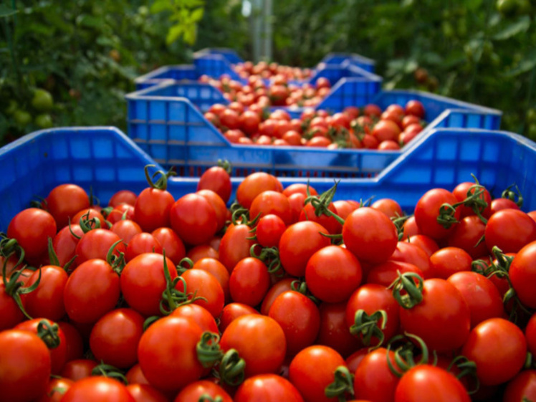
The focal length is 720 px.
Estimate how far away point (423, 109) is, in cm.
97.6
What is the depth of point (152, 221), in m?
0.571
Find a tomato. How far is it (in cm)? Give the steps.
Location: (430, 385)
Opposite edges: (398, 384), (465, 389)
Apparent size = sqrt((465 - 398)^2 + (389 - 384)^2) = 67 px
Real size: about 3.8 cm
Depth = focal length * real size / apparent size = 720 * 3.8 / 67 = 40.8 cm
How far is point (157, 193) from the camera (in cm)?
57.5
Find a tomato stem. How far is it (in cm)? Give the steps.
Location: (340, 384)
Opposite edges: (335, 397), (347, 368)
Apparent size = sqrt((347 - 335)^2 + (397 - 368)^2) = 31 px
Real size: about 1.9 cm
Depth = focal length * real size / apparent size = 720 * 1.9 / 31 = 44.1 cm
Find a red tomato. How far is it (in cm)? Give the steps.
Location: (168, 352)
Opposite edges: (166, 390), (174, 317)
Apparent size = sqrt((174 - 166)^2 + (390 - 317)^2) = 73 px
Real size: about 4.4 cm
Depth = focal length * real size / apparent size = 720 * 4.4 / 73 = 43.4 cm
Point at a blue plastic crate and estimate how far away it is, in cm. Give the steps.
Location: (203, 142)
Opposite edges: (129, 133), (499, 125)
Apparent size = sqrt((499 - 129)^2 + (133 - 125)^2) = 370 px
Real size: about 39.9 cm
Depth = focal length * real size / apparent size = 720 * 39.9 / 370 = 77.6 cm
